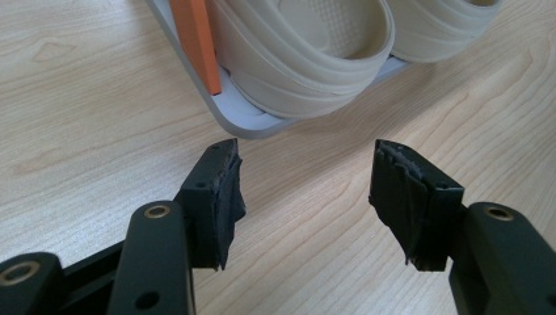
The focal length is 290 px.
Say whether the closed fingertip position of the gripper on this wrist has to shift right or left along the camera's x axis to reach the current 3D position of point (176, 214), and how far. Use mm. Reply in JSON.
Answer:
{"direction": "left", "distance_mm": 35}

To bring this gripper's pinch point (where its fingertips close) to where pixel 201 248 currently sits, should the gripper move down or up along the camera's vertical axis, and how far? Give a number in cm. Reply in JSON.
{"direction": "down", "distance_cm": 2.3}

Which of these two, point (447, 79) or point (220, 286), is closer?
point (220, 286)

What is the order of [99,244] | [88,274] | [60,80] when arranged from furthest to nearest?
1. [60,80]
2. [99,244]
3. [88,274]

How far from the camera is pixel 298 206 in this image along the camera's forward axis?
0.543 ft

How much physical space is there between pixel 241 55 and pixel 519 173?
244mm

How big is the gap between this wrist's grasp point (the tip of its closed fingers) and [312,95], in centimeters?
4.7

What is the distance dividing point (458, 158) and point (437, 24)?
10.0 centimetres

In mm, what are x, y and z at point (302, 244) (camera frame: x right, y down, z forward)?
(13, 48, 158)

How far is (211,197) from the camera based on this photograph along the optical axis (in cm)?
7.3

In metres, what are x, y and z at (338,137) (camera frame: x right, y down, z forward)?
(0.041, -0.014, 0.191)

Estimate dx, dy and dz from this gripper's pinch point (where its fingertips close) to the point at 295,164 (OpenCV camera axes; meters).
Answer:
(0.001, 0.002, 0.063)

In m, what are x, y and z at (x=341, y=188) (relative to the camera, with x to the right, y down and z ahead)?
(0.040, 0.019, 0.178)

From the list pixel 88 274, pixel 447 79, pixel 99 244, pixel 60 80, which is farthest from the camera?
pixel 447 79

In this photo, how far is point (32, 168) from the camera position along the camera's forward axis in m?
0.13

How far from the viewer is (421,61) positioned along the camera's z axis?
0.698ft

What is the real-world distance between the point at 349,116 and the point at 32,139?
18.3 centimetres

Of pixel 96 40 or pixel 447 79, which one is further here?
pixel 447 79

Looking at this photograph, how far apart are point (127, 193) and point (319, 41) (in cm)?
12.9

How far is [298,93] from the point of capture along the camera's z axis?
14.4cm

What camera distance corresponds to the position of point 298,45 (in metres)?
0.13

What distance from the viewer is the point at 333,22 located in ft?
0.53

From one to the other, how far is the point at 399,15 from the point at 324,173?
119 millimetres

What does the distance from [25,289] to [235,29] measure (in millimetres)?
126

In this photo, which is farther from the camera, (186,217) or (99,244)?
(99,244)

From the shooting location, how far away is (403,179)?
0.08 m

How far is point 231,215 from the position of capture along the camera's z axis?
93 millimetres
